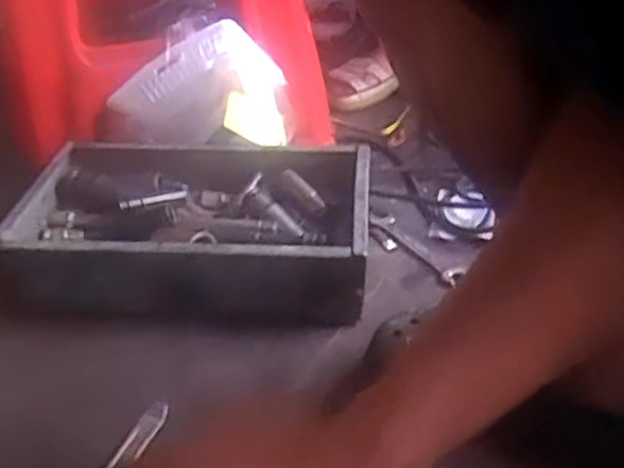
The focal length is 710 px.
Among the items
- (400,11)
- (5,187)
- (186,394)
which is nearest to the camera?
(400,11)

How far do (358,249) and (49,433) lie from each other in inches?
11.38

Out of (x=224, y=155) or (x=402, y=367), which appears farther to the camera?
(x=224, y=155)

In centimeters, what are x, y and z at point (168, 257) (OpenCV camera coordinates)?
(-12.7, 2.0, 64.9)

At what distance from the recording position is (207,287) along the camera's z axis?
0.67 metres

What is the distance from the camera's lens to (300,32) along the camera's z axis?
0.92m

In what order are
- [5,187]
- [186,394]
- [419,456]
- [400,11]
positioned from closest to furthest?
[419,456], [400,11], [186,394], [5,187]

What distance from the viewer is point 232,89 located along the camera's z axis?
816 millimetres

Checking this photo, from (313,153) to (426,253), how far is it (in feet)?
0.54

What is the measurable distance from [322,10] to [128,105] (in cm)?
56.5

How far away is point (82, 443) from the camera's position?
0.58 m

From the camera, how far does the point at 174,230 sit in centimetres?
73.1

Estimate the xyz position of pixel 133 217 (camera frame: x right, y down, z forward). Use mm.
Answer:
(-182, -18, 746)

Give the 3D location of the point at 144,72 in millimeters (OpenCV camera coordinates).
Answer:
(-182, -177, 783)

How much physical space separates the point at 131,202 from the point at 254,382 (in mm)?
252

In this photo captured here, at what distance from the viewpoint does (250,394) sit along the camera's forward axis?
2.061ft

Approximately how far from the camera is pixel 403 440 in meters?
0.30

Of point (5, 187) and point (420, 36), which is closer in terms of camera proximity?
point (420, 36)

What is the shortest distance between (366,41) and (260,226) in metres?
0.56

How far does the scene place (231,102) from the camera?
0.82 metres

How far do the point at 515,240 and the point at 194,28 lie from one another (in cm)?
55.5

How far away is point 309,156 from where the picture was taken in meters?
0.78

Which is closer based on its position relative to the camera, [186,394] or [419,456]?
[419,456]
